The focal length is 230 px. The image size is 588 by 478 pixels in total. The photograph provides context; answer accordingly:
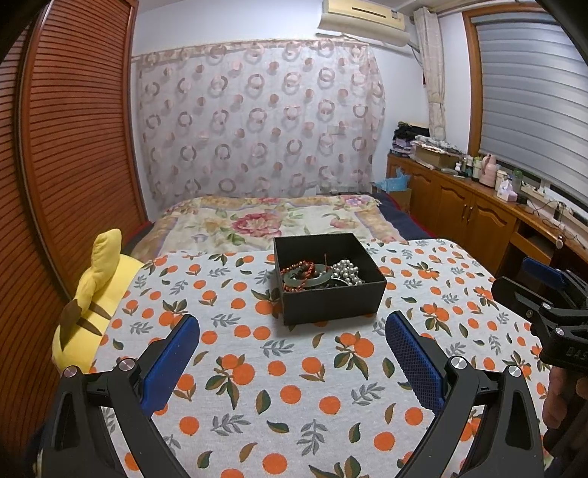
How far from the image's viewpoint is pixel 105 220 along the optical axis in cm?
75.7

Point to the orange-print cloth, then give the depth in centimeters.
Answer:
(277, 389), 19.7 centimeters

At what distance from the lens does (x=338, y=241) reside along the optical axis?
36.8 cm

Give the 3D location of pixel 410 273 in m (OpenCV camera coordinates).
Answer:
(0.203, 0.058, 0.365)

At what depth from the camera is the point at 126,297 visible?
11.61 inches

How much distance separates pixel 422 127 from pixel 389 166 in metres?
0.56

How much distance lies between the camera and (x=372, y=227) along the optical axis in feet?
3.75

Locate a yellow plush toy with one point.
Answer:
(91, 294)

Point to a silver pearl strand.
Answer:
[346, 272]

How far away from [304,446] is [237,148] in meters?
2.11

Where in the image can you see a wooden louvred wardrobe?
(67, 143)

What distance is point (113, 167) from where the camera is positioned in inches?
31.66

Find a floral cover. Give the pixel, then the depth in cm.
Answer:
[270,218], 123.8 cm

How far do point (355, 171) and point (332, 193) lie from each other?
32.2cm

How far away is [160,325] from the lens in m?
0.26

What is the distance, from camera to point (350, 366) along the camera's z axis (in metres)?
0.22

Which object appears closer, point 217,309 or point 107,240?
point 217,309

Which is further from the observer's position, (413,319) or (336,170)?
(336,170)

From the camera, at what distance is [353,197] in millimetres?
1521

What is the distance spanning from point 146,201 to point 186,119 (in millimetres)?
868

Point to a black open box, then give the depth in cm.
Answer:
(333, 299), 26.0 cm

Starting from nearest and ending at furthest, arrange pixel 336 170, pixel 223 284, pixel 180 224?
pixel 223 284 → pixel 180 224 → pixel 336 170

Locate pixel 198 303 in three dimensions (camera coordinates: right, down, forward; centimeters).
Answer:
(-13.5, 9.0, 30.2)
